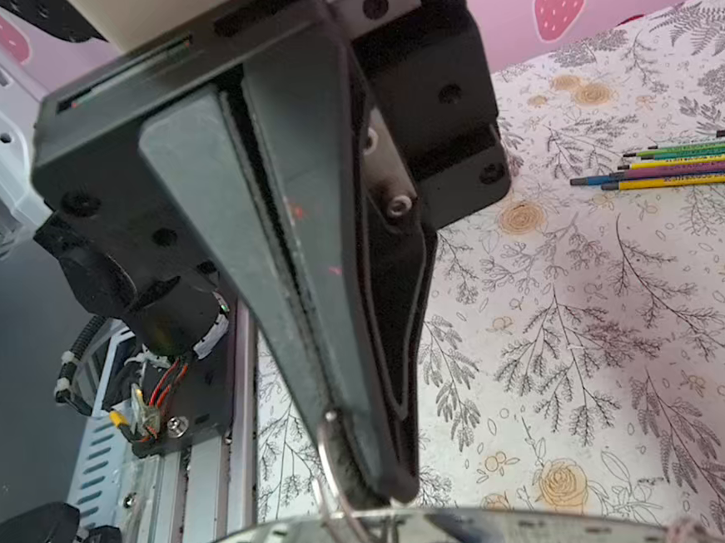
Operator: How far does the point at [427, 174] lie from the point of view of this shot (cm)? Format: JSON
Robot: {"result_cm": 14.8}
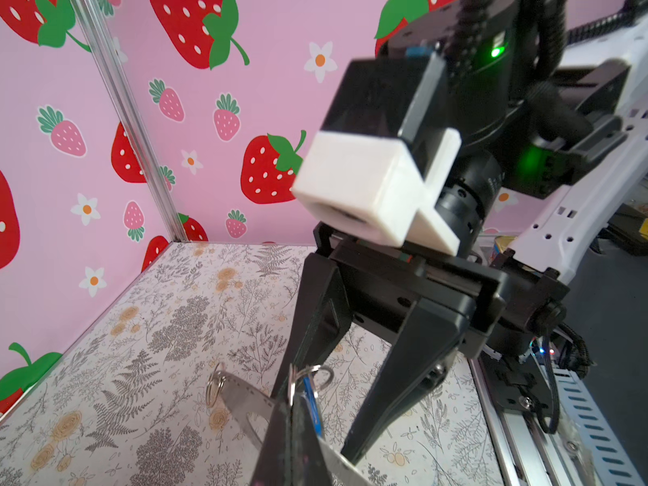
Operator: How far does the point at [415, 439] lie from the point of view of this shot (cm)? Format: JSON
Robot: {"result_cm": 35.1}
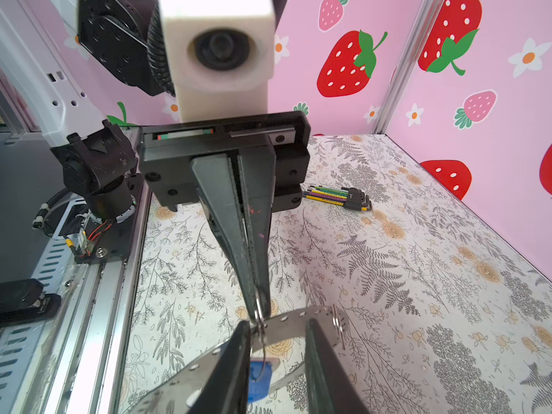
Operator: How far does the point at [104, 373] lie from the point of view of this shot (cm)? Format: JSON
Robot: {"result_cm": 26.8}
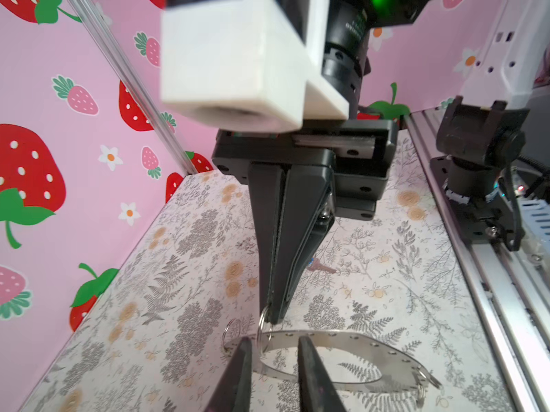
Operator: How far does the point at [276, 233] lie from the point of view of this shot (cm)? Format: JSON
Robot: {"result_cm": 12.2}
